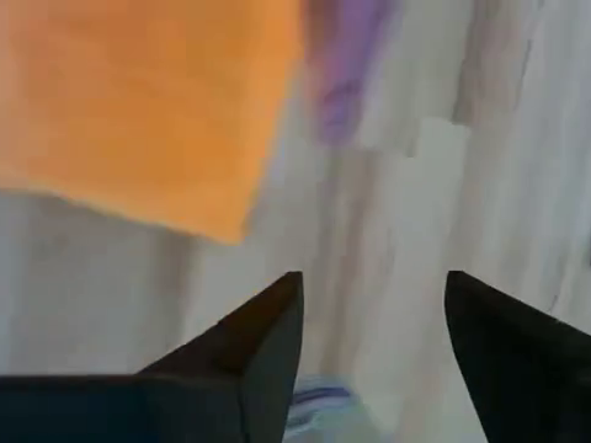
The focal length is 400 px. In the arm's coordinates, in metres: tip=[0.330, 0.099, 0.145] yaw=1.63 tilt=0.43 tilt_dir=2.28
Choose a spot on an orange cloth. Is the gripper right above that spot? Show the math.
Orange cloth: pixel (117, 94)
Spot straight below the gripper: (272, 226)
Gap right in the image ~ -0.087 m
Gap up in the image ~ 0.076 m
Image right, in the arm's axes = (cos(yaw), sin(yaw)) = (cos(1.63), sin(1.63)) = (-0.059, 0.998)
Image up, in the arm's axes = (-sin(yaw), cos(yaw)) = (-0.998, -0.059)
Move = gap right * image right + gap up * image up = -0.087 * (-0.059, 0.998) + 0.076 * (-0.998, -0.059) = (-0.071, -0.091) m
New position = tip + move = (0.330, 0.099) + (-0.071, -0.091) = (0.259, 0.008) m
Length of the move = sqrt((-0.071)**2 + (-0.091)**2) = 0.115 m
Lined up (within 0.02 m)? 0.115 >= 0.02, so no
